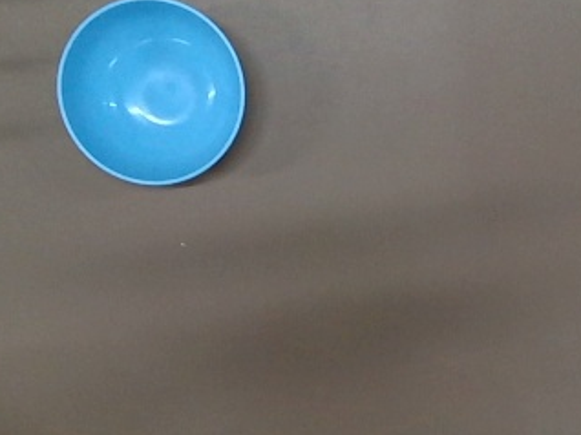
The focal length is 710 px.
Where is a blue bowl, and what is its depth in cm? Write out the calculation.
Pixel: (148, 75)
Edges: (59, 91), (243, 91)
Apparent size = 243 - 59 = 184 px
True size ≈ 13.4 cm
Depth = focal length × true size / apparent size = 710 × 13.4 / 184 = 51.7 cm
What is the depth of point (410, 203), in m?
0.585
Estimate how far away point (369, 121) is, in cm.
57.2
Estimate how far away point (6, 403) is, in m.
0.608
